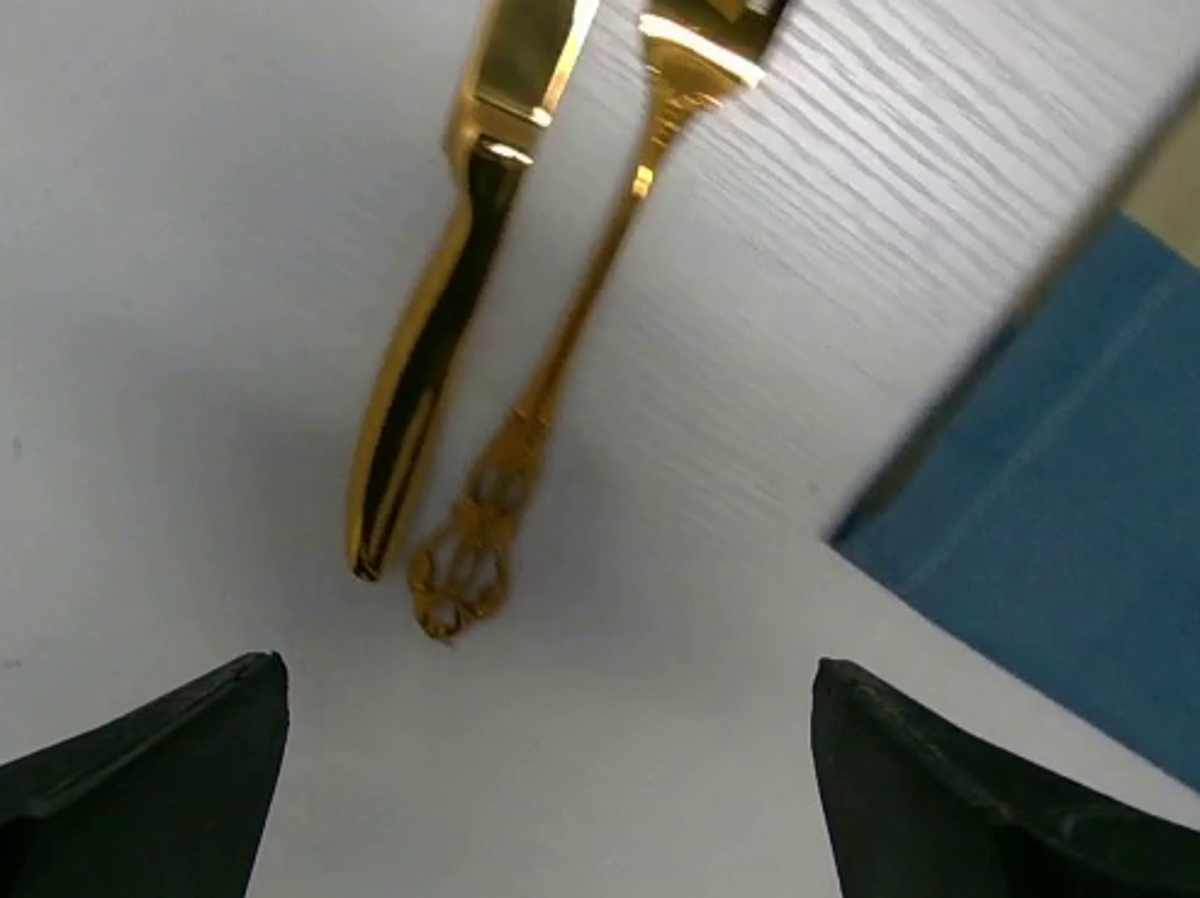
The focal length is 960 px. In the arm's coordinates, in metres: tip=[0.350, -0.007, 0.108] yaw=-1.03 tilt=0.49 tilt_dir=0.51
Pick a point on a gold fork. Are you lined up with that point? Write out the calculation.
Gold fork: at (707, 37)
Spot straight below the gripper: (552, 495)
Gap right in the image ≈ 0.032 m
Gap up in the image ≈ 0.098 m
Image right, in the arm's axes = (cos(yaw), sin(yaw)) = (cos(-1.03), sin(-1.03)) = (0.515, -0.857)
Image up, in the arm's axes = (-sin(yaw), cos(yaw)) = (0.857, 0.515)
Move = gap right * image right + gap up * image up = 0.032 * (0.515, -0.857) + 0.098 * (0.857, 0.515) = (0.100, 0.023) m
New position = tip + move = (0.350, -0.007) + (0.100, 0.023) = (0.450, 0.016) m
Length of the move = sqrt(0.100^2 + 0.023^2) = 0.103 m
Lined up (within 0.02 m)? 0.103 >= 0.02, so no
